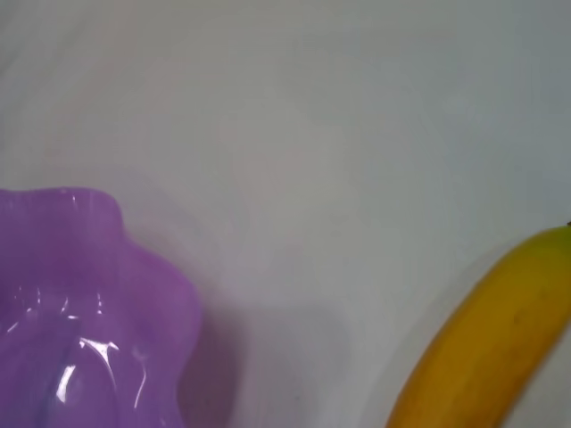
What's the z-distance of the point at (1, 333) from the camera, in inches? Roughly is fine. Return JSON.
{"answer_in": 12}
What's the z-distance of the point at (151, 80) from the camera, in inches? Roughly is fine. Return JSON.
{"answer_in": 15}
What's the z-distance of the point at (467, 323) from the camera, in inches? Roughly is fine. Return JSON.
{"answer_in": 8}
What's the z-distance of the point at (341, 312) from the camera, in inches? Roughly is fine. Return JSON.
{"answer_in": 10}
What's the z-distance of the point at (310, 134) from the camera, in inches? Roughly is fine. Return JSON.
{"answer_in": 13}
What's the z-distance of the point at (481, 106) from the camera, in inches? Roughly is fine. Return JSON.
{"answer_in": 12}
